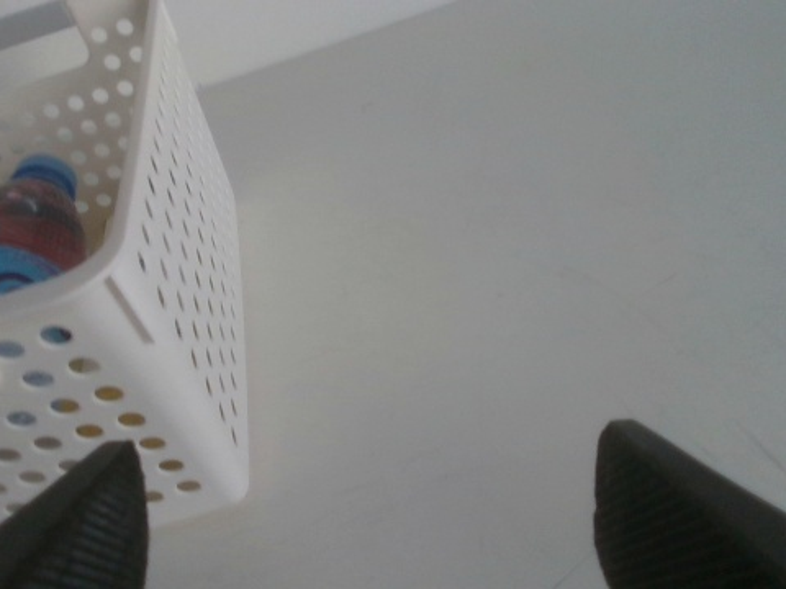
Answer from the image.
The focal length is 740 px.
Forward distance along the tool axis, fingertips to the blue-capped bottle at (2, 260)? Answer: Moving straight along its axis, the tool tip reaches the level of the blue-capped bottle at (2, 260) after 7.8 in.
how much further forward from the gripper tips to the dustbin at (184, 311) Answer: Only counting the approach direction, the dustbin at (184, 311) is forward of the fingertip plane by 6.1 in.
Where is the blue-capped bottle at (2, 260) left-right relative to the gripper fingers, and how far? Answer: The off-center distance of the blue-capped bottle at (2, 260) from the gripper centerline is 5.9 in left.
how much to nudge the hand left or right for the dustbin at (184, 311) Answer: The lateral offset of the dustbin at (184, 311) from the gripper fingertips is 2.6 in left.
